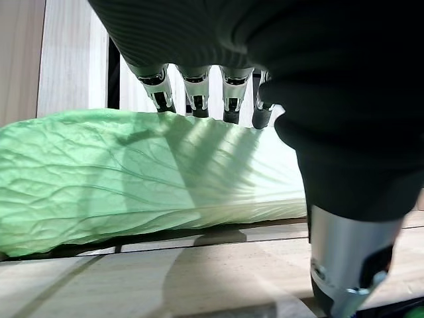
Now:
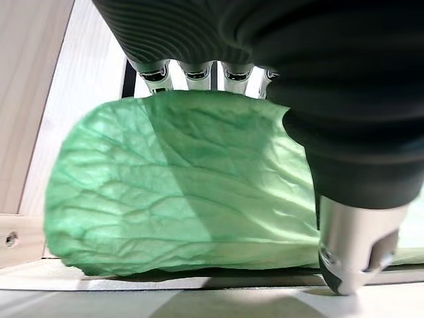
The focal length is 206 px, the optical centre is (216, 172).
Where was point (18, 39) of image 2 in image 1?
[7, 45]
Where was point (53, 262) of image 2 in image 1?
hidden
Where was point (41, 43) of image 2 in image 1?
[26, 43]
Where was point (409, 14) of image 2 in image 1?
on the gripper
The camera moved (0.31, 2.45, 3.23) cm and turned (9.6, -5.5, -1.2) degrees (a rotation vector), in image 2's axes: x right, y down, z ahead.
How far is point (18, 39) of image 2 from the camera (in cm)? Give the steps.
In image 1: (7, 45)
Lens distortion: small
Corrected for the turn = (7, 45) rotated by (-9.6, 5.5, 1.2) degrees = (59, 93)
Disparity in y = 93 − 39 = 54 px
Pixels from centre = 93 − 172 = -79 px
Depth = (focal length × move down − pixels from centre × move ahead) ÷ disparity = (206 × 2.45 − (-79) × 3.23) ÷ 54 = (504.7 − (-255.17)) ÷ 54 = 759.87 ÷ 54 = 14.1 cm
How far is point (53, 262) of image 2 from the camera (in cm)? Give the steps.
In image 1: hidden, so can't triangulate
Depth by eye ≈ 11.4 cm
